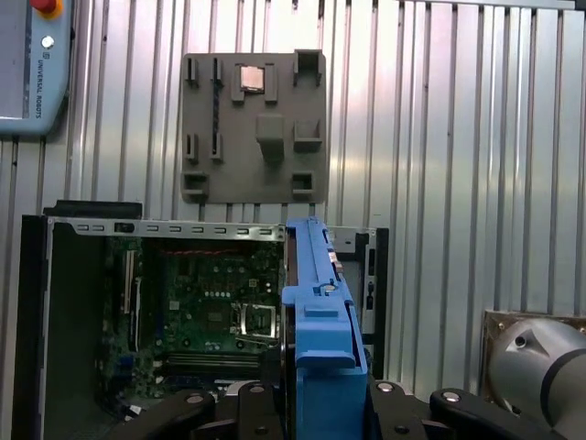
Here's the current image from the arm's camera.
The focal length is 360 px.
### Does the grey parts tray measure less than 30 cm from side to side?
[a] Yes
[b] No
[a] Yes

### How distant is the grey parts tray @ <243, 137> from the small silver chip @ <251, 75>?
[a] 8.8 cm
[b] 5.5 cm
[a] 8.8 cm

